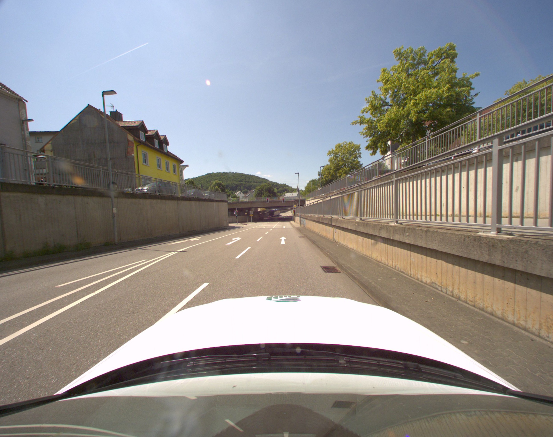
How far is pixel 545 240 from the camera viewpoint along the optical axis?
214 centimetres

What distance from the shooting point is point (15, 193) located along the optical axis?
763cm

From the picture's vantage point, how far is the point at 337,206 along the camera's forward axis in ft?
35.3

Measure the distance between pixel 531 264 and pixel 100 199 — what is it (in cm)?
1537

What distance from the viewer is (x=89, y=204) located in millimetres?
10512

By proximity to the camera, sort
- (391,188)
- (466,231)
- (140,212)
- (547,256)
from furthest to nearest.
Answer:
(140,212)
(391,188)
(466,231)
(547,256)

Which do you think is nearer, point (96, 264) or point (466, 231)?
point (466, 231)

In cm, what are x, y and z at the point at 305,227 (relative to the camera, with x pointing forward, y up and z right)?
(2775, -130, 336)

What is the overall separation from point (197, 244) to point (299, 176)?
2231 centimetres

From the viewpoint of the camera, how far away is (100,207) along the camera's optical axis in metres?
11.1

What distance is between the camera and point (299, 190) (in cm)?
3183

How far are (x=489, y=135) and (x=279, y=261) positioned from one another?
5874 mm

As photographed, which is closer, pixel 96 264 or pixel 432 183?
pixel 432 183

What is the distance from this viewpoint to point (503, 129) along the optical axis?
2.52 metres

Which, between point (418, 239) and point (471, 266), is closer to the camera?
point (471, 266)

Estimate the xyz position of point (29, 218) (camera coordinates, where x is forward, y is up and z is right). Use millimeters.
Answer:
(8037, -33, -9728)

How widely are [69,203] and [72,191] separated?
53 cm

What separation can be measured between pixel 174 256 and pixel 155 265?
1.63 m

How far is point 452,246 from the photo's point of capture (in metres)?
3.22

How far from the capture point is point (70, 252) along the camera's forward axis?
9141 mm

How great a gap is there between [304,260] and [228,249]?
430cm

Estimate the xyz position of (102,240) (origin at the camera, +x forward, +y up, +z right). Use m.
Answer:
(11.22, -1.24, -9.64)

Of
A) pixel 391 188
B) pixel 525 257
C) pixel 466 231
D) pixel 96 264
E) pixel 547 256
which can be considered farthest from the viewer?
pixel 96 264
